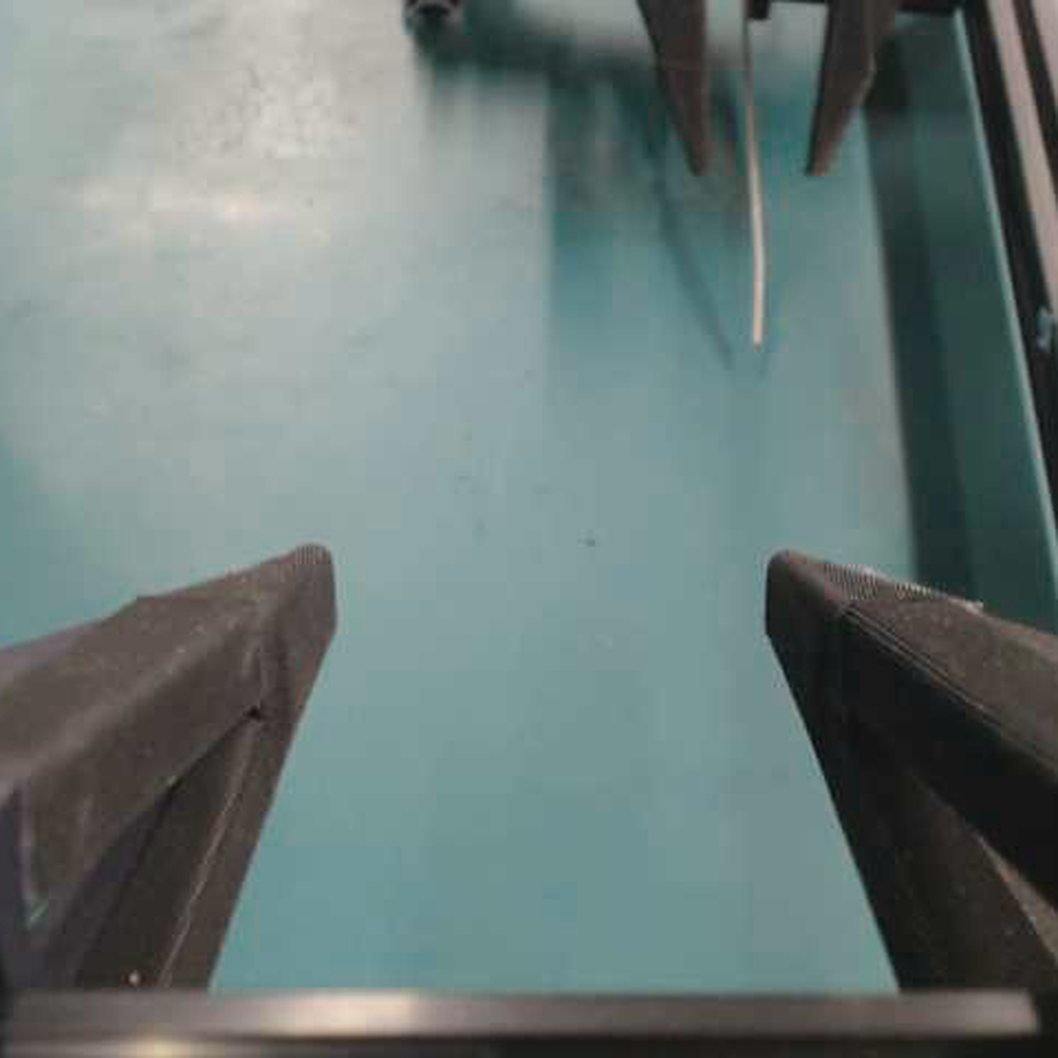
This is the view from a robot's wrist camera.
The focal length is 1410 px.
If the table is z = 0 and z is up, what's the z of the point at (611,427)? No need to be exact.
0 cm

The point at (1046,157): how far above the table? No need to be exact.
3 cm

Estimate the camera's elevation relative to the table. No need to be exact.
27 cm

